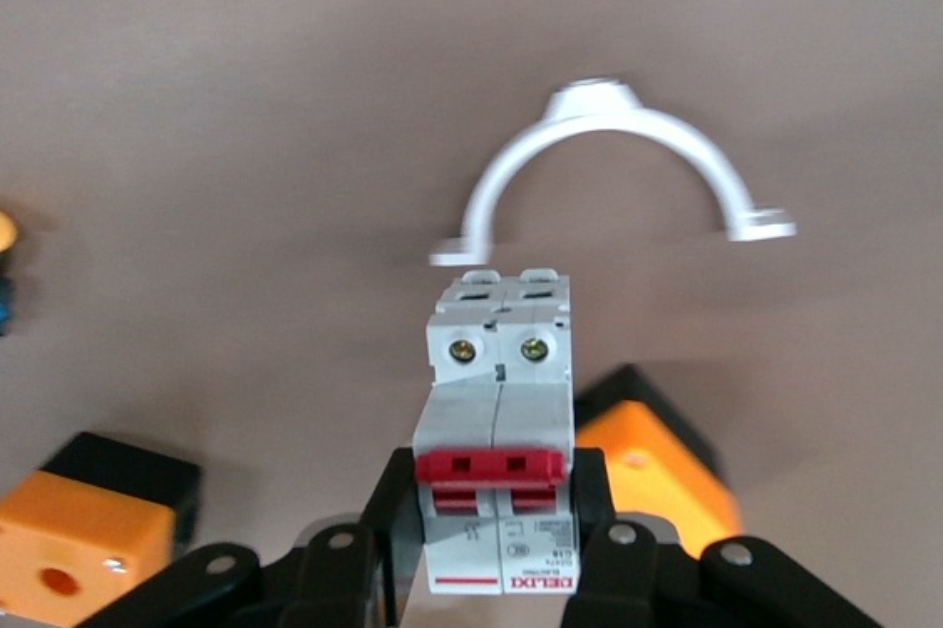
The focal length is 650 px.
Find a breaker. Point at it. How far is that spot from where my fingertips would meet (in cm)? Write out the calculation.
Where the fingertips would meet: at (497, 481), depth ≈ 16.4 cm
Breaker: at (493, 439), depth ≈ 14.3 cm
Forward = object depth - fingertip depth = 14.3 - 16.4 = -2.1 cm
Right of the fingertips ≈ 0.1 cm
Down from the fingertips ≈ -1.7 cm
Straight-line distance = sqrt(forward^2 + right^2 + down^2) = sqrt((-2.1)^2 + 0.1^2 + (-1.7)^2) = 2.7 cm
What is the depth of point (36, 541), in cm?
32.1
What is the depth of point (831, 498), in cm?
34.9
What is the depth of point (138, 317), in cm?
33.8
